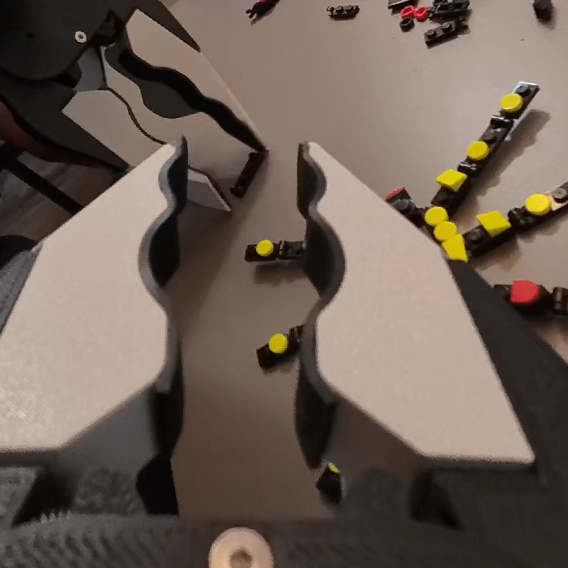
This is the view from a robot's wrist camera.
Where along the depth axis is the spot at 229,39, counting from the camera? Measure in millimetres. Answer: 392
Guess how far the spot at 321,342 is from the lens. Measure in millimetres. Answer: 80
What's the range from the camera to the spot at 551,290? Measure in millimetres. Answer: 192
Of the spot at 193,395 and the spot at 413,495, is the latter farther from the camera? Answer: no
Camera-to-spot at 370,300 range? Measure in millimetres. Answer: 87
